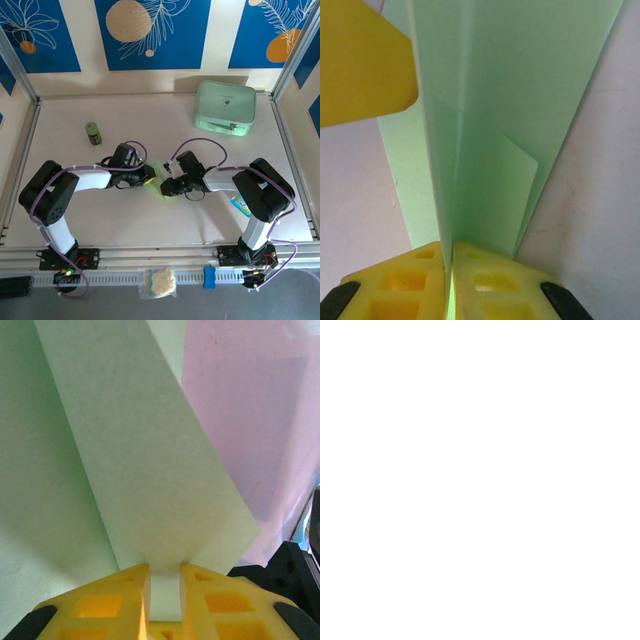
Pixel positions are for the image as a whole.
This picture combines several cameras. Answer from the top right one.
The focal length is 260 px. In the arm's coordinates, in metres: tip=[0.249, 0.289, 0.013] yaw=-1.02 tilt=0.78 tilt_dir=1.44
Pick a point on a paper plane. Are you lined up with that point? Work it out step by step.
Paper plane: pixel (503, 100)
Going straight down, the gripper lands at: (457, 250)
Gap right in the image ≈ 0.019 m
Gap up in the image ≈ 0.053 m
Image right, in the arm's axes = (cos(yaw), sin(yaw)) = (cos(-1.02), sin(-1.02)) = (0.523, -0.852)
Image up, in the arm's axes = (-sin(yaw), cos(yaw)) = (0.852, 0.523)
Move = gap right × image right + gap up × image up = 0.019 × (0.523, -0.852) + 0.053 × (0.852, 0.523) = (0.055, 0.012) m
New position = tip + move = (0.249, 0.289) + (0.055, 0.012) = (0.304, 0.301) m
Length of the move = √(0.055² + 0.012²) = 0.056 m
Lined up (within 0.02 m)? 0.056 ≥ 0.02, so no
